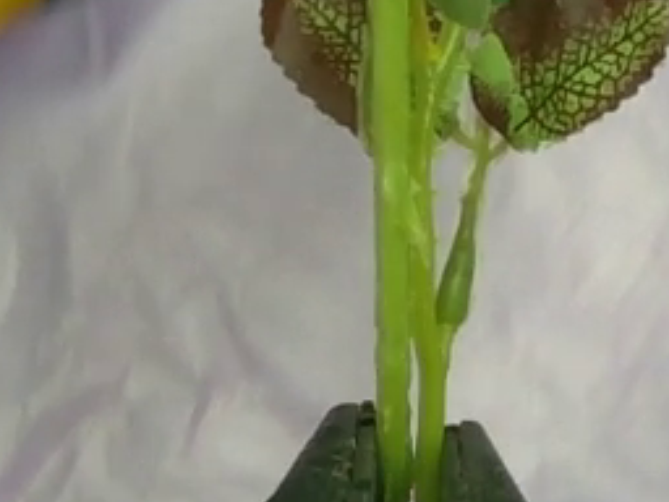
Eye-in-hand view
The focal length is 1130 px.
Question: What's farther from the viewpoint: pixel <584, 362> or pixel <526, 92>?
(a) pixel <584, 362> (b) pixel <526, 92>
Answer: (a) pixel <584, 362>

Question: How far away does pixel <659, 126> sit from the point where this was shot?
(a) 101.0 cm (b) 59.4 cm (c) 35.0 cm (d) 171.5 cm
Answer: (c) 35.0 cm

Question: Tell me if pixel <348, 192> is nearer to the camera than 20 cm.
(a) No (b) Yes
Answer: (a) No

Question: Estimate the camera's range to pixel <64, 66>.
(a) 117.6 cm (b) 17.9 cm (c) 33.5 cm (d) 62.8 cm
Answer: (c) 33.5 cm

Question: what is distance between pixel <659, 126> and pixel <584, 362>
(a) 16.6 cm (b) 35.2 cm (c) 7.8 cm
Answer: (c) 7.8 cm

Question: how far away is pixel <48, 375> from the camera in this shot
(a) 18.7 cm (b) 56.5 cm (c) 32.5 cm (d) 10.7 cm
Answer: (c) 32.5 cm

Question: Estimate the distance from the camera to pixel <586, 150>.
(a) 56.5 cm (b) 13.1 cm (c) 34.7 cm (d) 21.3 cm
Answer: (c) 34.7 cm

Question: Estimate, in the real 3D scene, the distance from pixel <64, 66> to pixel <586, 150>.
(a) 7.3 cm (b) 10.7 cm (c) 15.7 cm (d) 5.0 cm
Answer: (c) 15.7 cm

